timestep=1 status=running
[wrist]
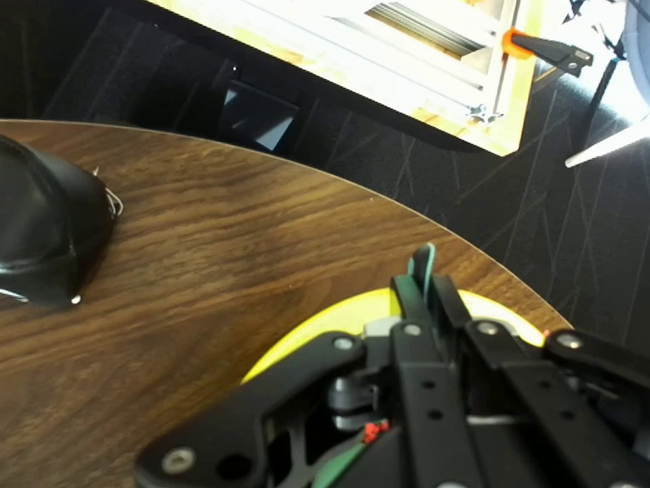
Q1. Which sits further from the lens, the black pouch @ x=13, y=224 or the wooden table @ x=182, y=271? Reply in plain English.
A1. It's the wooden table.

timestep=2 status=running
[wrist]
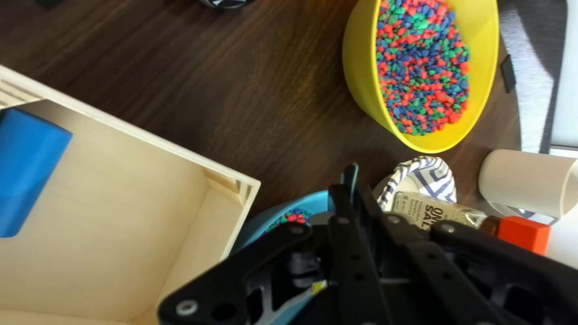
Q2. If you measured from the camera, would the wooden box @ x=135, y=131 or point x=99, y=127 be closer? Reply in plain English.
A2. The wooden box @ x=135, y=131 is closer to the camera.

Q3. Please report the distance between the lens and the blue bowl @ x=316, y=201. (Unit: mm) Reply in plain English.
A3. Around 262 millimetres.

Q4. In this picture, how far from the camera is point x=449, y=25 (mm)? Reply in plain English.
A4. 323 millimetres or so.

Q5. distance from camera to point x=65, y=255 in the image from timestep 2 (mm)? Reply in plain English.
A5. The camera is 216 millimetres from point x=65, y=255 in the image from timestep 2.

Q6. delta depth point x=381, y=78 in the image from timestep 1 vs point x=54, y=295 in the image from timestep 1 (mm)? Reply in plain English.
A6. Point x=381, y=78 in the image from timestep 1 sits 364 millimetres further back.

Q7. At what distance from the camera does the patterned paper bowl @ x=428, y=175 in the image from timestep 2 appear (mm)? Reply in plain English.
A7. 371 millimetres, roughly.

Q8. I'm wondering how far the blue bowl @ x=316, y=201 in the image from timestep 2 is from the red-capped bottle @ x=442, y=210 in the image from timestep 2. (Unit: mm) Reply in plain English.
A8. It's about 136 millimetres.

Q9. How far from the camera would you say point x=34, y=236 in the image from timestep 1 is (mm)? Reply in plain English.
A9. About 169 millimetres.

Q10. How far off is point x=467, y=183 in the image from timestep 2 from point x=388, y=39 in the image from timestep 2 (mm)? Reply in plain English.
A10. It's about 272 millimetres.

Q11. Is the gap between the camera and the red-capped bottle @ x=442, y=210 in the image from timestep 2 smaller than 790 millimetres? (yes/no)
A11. yes

